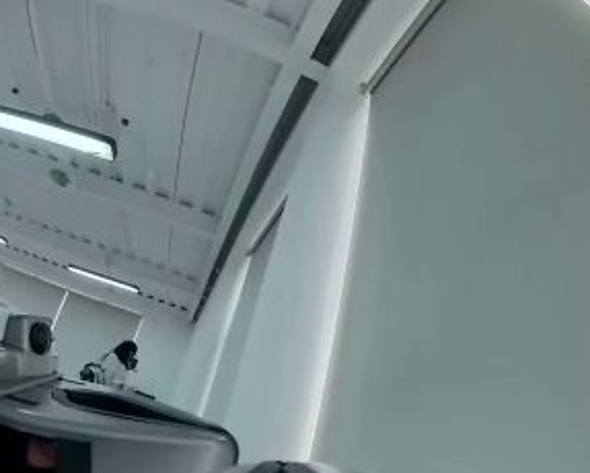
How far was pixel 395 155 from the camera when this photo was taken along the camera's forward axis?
78.5cm

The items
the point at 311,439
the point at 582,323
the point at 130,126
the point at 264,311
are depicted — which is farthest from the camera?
the point at 130,126

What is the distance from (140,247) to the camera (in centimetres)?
355.3

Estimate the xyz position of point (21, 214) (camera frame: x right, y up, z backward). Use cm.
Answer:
(-357.0, 44.9, -338.9)

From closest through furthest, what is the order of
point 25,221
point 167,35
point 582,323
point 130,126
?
point 582,323, point 167,35, point 130,126, point 25,221

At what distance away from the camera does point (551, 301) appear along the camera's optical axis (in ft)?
0.925

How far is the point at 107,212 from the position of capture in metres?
3.044

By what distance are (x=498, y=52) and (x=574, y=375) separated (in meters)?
0.591

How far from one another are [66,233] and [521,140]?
4638 mm

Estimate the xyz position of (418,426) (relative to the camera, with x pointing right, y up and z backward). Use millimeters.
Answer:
(178, -262, -369)

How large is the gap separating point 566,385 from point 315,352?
53.9cm

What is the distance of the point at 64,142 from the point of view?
5.908 ft

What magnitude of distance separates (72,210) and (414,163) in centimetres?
368.1

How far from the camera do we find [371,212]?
2.600ft

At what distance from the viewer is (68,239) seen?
3.720 metres

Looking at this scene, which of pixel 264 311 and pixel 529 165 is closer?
pixel 529 165

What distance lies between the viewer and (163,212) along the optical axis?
269.5cm

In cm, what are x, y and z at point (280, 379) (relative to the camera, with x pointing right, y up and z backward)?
(-3.3, -32.4, -65.8)

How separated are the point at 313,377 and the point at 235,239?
82.55 inches

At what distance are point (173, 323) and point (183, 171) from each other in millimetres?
3436

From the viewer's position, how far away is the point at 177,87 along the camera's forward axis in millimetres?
1794

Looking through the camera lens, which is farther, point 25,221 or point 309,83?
point 25,221

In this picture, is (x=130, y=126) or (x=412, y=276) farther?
(x=130, y=126)
